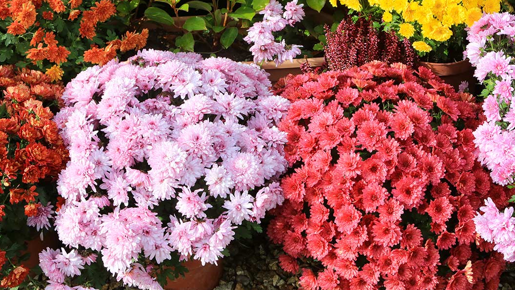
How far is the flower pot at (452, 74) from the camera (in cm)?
319.9
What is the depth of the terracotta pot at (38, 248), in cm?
255.5
